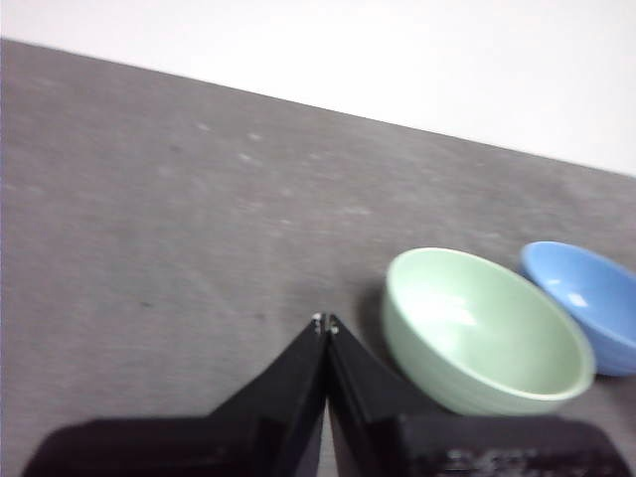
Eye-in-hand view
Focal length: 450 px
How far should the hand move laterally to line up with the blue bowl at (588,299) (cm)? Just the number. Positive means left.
-24.8
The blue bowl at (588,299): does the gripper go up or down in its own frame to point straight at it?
down
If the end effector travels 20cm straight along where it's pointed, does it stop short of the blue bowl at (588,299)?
yes
